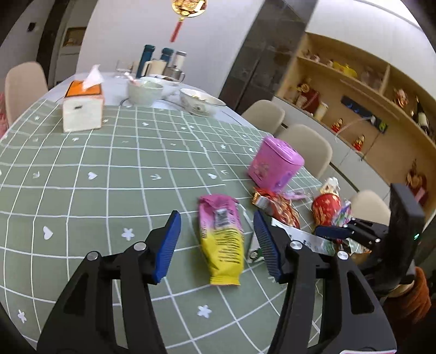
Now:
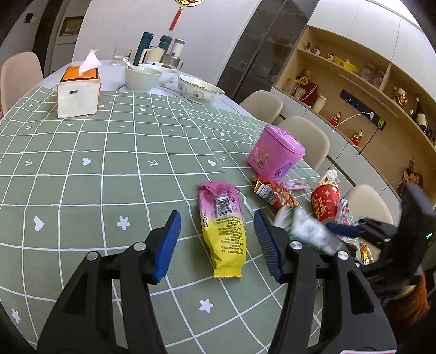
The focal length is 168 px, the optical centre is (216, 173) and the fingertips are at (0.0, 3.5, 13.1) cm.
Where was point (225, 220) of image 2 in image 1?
[223, 231]
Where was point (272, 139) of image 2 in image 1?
[271, 151]
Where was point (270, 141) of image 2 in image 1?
[269, 153]
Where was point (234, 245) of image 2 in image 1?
[231, 255]
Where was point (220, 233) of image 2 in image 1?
[218, 244]
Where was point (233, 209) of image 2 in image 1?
[231, 221]
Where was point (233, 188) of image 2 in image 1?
[232, 200]
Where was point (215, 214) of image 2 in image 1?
[213, 226]
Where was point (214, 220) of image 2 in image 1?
[213, 232]
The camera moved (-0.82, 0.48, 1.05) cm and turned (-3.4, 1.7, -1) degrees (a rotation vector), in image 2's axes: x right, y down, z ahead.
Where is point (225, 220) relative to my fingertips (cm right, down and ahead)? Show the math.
In image 1: (223, 231)
Lens distortion: small
With the camera's turn undone = (223, 231) rotated by (3.4, -1.7, 1) degrees = (217, 220)
Disparity in x = 217 - 225 = -8 px, too small to triangulate
Estimated depth ≈ 16.8 cm
Right of the camera = (x - centre x) × depth / focal length = (225 - 216) × 16.8 / 168 = 0.9 cm
Down from the camera = (y - centre y) × depth / focal length = (220 - 173) × 16.8 / 168 = 4.7 cm
Offset = (right, down, depth) - fingertips = (0.9, 4.7, 16.8) - (0.0, 3.5, 13.1) = (0.9, 1.2, 3.7) cm
Between the fingers? no
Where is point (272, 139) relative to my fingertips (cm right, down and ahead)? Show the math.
In image 1: (271, 151)
Lens distortion: small
With the camera's turn undone = (271, 151) rotated by (3.4, -1.7, 1) degrees = (266, 142)
Disparity in x = 266 - 272 = -6 px, too small to triangulate
Estimated depth ≈ 28.2 cm
Right of the camera ≈ 10.0 cm
Down from the camera ≈ -6.1 cm
Offset = (right, down, depth) - fingertips = (10.0, -6.1, 28.2) - (0.0, 3.5, 13.1) = (10.0, -9.6, 15.1) cm
Between the fingers? no
